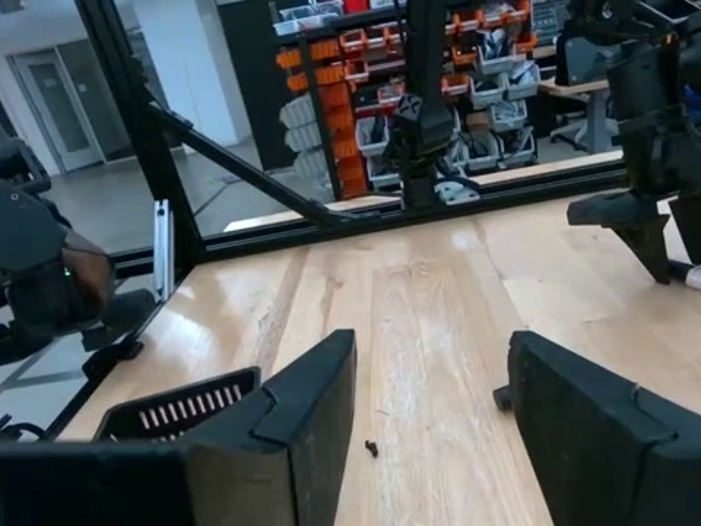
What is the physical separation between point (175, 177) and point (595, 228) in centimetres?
56.8

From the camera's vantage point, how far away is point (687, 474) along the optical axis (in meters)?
0.049

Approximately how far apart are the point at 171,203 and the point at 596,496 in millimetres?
710

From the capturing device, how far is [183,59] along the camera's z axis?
4377 mm

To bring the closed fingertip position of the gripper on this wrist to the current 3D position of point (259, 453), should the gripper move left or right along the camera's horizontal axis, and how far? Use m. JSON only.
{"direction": "left", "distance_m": 0.028}

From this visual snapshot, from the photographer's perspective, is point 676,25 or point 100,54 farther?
point 100,54

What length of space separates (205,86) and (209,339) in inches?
175.37

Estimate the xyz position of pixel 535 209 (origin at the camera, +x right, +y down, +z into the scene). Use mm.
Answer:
(263, -76, 653)

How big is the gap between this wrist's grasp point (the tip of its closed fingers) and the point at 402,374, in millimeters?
297

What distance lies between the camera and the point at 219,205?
3.349m

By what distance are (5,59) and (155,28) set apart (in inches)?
57.56

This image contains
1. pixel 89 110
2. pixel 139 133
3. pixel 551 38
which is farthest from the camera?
pixel 89 110

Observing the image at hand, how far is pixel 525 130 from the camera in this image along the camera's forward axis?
2208mm

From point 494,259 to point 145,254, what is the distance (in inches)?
21.24

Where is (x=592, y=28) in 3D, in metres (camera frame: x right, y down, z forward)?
(0.206, -0.200, 0.386)

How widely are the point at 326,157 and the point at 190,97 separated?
266.8cm

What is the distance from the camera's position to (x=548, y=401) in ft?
0.268

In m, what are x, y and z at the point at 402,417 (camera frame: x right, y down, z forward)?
(0.039, 0.115, 0.349)

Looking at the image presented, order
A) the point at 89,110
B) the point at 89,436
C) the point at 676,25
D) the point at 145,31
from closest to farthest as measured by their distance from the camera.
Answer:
the point at 676,25, the point at 89,436, the point at 145,31, the point at 89,110

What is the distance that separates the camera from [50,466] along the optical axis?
37 millimetres

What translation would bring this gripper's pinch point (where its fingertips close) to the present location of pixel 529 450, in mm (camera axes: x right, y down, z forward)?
(17, 18, -17)

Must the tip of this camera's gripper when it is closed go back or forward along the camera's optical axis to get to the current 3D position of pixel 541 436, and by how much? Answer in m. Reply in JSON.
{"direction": "back", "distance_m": 0.023}

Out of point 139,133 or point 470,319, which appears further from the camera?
point 139,133

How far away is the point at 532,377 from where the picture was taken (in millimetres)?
89

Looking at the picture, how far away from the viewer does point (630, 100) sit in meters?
0.385

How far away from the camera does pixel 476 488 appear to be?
0.279 metres

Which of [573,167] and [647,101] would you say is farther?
[573,167]
